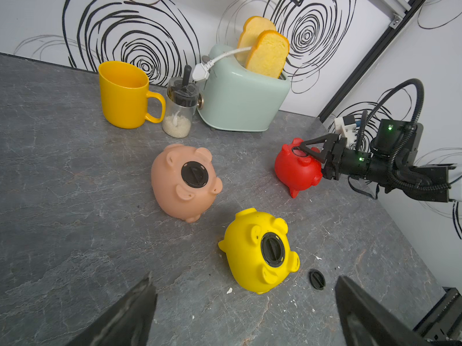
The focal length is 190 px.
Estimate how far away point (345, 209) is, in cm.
57.9
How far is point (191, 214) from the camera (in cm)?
31.3
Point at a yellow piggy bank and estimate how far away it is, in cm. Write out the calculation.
Position in the image: (262, 260)
Edge pixels: (229, 264), (286, 235)
Size in the image = √((286 - 229)² + (264 - 235)²) = 64 px
Physical size ≈ 9.6 cm
Depth = focal length · physical size / size in the image = 190 · 9.6 / 64 = 28.5 cm
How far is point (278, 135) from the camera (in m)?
0.665
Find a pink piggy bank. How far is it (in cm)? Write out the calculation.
Position in the image: (187, 185)
Edge pixels: (160, 206), (210, 153)
Size in the image = √((210 - 160)² + (206 - 153)²) = 73 px
Physical size ≈ 11.0 cm
Depth = focal length · physical size / size in the image = 190 · 11.0 / 73 = 28.6 cm
